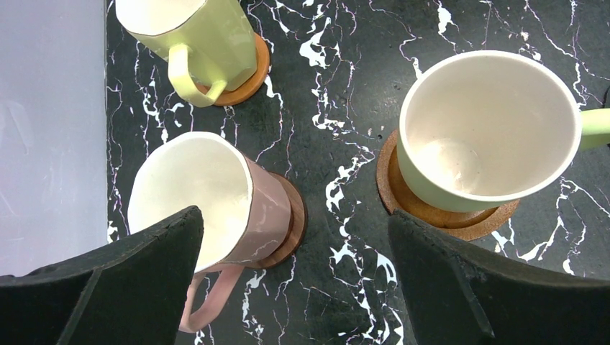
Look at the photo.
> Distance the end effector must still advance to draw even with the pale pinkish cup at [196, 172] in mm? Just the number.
53
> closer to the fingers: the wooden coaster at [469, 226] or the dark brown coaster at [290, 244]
dark brown coaster
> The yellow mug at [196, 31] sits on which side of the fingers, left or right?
left
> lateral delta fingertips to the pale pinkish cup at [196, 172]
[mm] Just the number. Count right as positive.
-67
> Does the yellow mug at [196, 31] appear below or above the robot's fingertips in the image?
above
